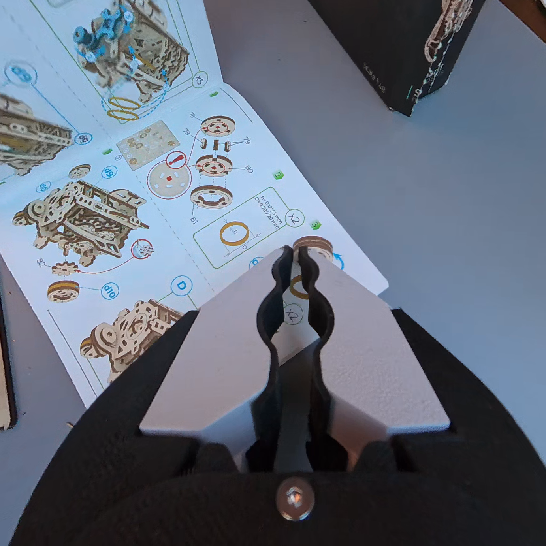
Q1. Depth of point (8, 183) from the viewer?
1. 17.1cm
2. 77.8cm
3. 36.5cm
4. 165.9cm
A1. 1

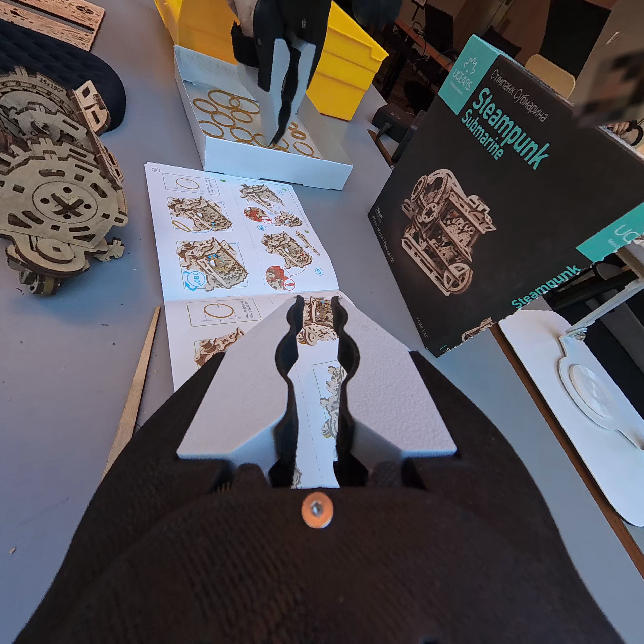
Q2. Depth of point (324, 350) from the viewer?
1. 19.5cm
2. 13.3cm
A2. 1

